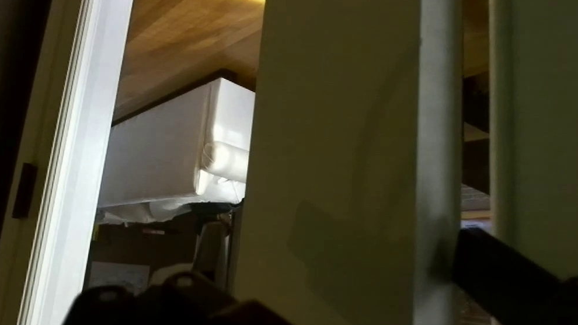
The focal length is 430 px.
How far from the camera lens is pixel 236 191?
3104 millimetres

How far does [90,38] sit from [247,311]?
94.3 centimetres

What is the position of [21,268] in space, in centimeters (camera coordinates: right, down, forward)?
(-47.9, 19.1, 73.2)

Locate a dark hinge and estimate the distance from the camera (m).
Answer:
[25,191], 0.784 m

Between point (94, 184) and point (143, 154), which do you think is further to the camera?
point (143, 154)

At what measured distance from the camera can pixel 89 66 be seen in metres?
0.877

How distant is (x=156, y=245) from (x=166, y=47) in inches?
84.57

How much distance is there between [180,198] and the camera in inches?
117.75

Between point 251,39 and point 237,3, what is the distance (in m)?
0.374

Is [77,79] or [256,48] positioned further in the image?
[256,48]

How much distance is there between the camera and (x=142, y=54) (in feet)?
9.621

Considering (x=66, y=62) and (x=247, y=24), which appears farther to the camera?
(x=247, y=24)

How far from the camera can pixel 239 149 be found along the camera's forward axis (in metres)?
2.976

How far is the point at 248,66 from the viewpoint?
117.92 inches

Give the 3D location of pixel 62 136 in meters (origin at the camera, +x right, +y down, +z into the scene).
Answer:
(-0.441, -0.051, 0.812)

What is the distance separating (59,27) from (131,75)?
8.066ft

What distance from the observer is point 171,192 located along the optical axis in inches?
118.63

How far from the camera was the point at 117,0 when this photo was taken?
95.7 centimetres
